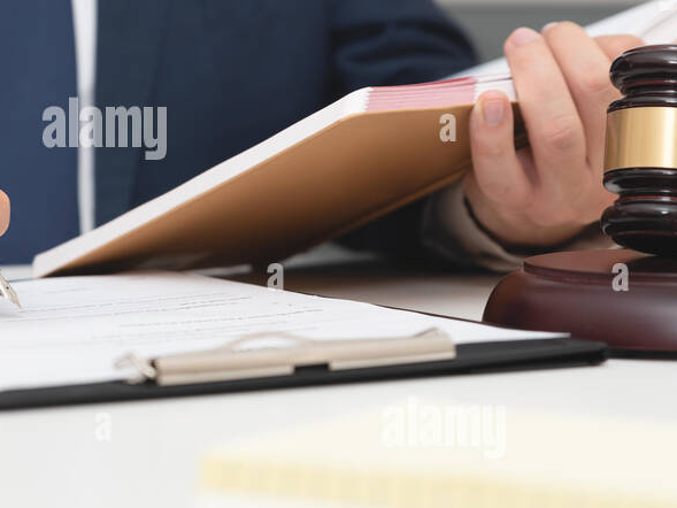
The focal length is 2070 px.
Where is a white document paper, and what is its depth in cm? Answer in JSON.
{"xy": [105, 325], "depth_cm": 70.6}
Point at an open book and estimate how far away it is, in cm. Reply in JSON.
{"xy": [344, 160], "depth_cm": 77.0}
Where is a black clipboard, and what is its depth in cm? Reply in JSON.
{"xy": [153, 392], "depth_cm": 61.3}
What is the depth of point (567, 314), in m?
0.71
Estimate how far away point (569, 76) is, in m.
0.82
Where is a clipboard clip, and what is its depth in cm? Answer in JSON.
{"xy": [283, 358], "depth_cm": 63.3}
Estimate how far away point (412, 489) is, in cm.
51.3
